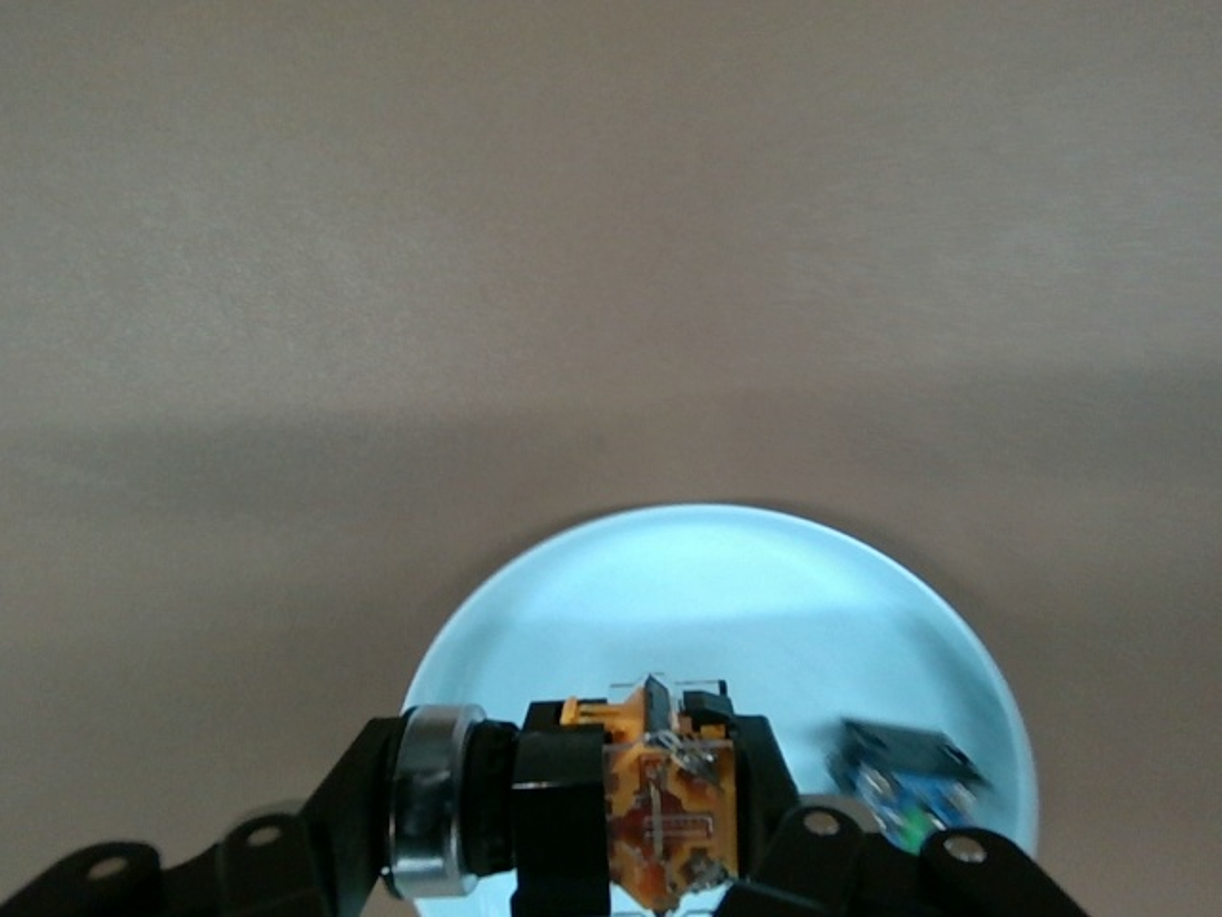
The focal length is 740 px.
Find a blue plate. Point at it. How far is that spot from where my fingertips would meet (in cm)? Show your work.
Where the fingertips would meet: at (570, 746), depth ~ 16.4 cm
Blue plate: at (760, 600), depth ~ 21.7 cm
Forward = object depth - fingertip depth = 21.7 - 16.4 = 5.3 cm
Right of the fingertips ~ 5.2 cm
Down from the fingertips ~ -2.3 cm
Straight-line distance = sqrt(forward**2 + right**2 + down**2) = sqrt(5.3**2 + 5.2**2 + (-2.3)**2) = 7.8 cm
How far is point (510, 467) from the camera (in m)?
0.219
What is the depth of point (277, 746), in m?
0.238
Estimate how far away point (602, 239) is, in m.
0.208
